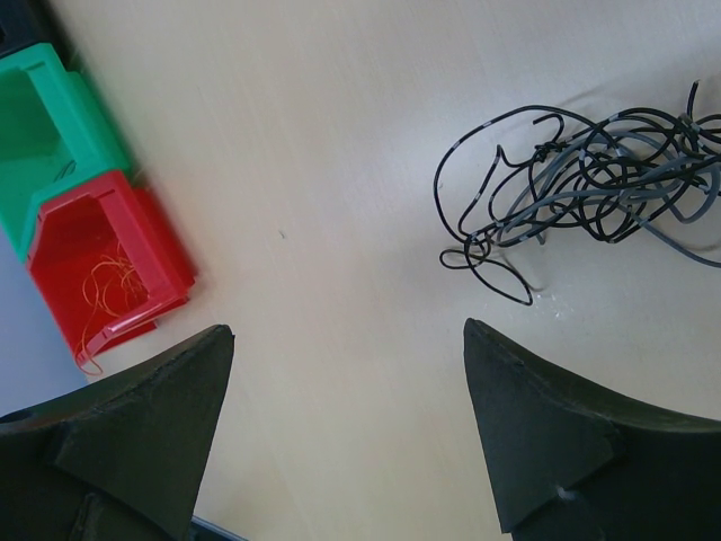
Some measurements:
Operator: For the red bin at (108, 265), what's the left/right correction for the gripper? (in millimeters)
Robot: left by 264 mm
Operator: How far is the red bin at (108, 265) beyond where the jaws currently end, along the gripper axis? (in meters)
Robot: around 0.229 m
